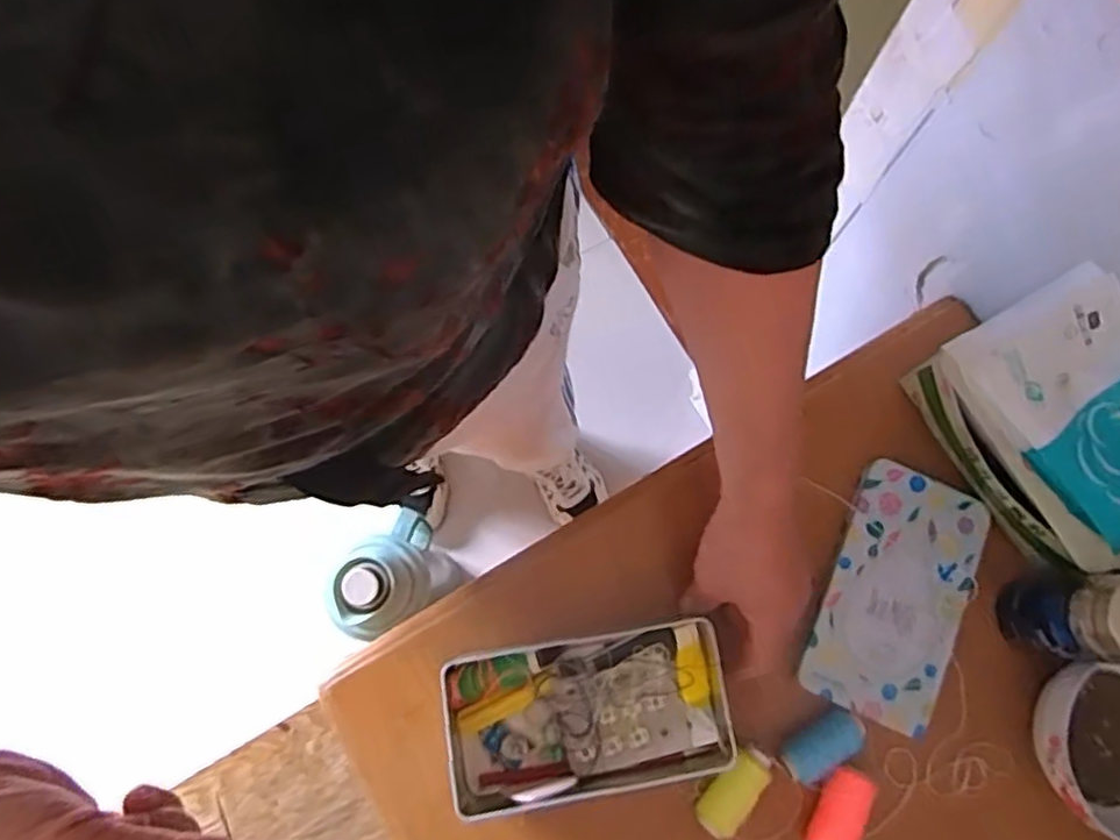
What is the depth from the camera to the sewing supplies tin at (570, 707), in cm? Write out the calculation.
Edge pixels: (446, 742), (726, 688)
Physical span across the line of sight ≈ 17.2 cm
Span in the image = √((726 − 446)² + (742 − 688)²) = 285 px
Focal length ≈ 740 px
Distance = focal length × physical span ÷ span in the image = 740 × 17.2 ÷ 285 = 44.7 cm
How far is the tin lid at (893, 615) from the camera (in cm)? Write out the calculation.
Edge pixels: (935, 478), (857, 714)
Physical span across the line of sight ≈ 16.3 cm
Span in the image = √((935 − 857)² + (714 − 478)²) = 249 px
Distance = focal length × physical span ÷ span in the image = 740 × 16.3 ÷ 249 = 48.4 cm
